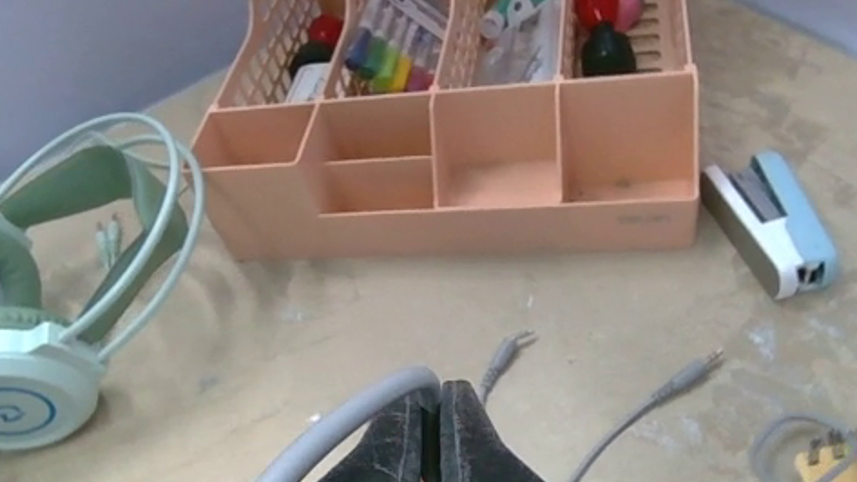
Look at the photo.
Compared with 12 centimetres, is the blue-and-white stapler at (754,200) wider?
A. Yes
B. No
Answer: B.
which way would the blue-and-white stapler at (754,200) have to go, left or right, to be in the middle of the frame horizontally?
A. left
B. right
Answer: A.
